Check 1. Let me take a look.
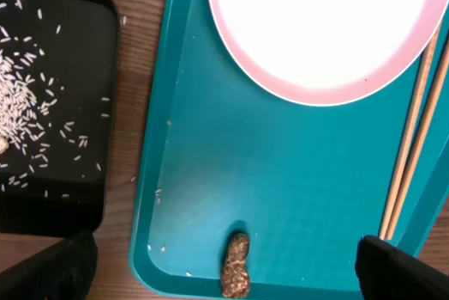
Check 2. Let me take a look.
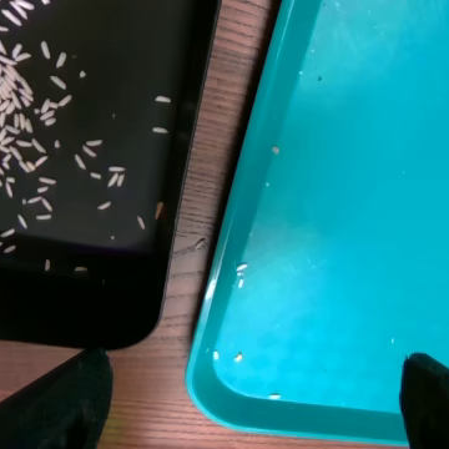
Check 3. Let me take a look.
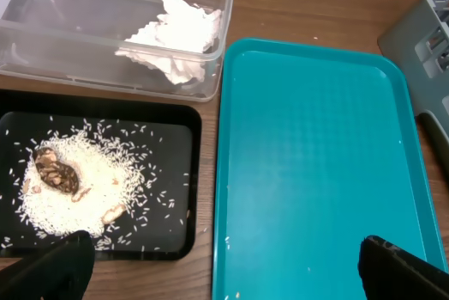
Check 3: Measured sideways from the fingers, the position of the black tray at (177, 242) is 5.9 centimetres left.
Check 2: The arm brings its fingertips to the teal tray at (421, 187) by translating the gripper 8.2 centimetres right, 0.0 centimetres up and 12.0 centimetres forward.
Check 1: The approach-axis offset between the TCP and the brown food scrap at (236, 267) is 11.7 centimetres.
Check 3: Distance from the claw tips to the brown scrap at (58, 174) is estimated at 29.0 centimetres.
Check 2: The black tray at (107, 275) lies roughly 13.6 centimetres from the fingertips.
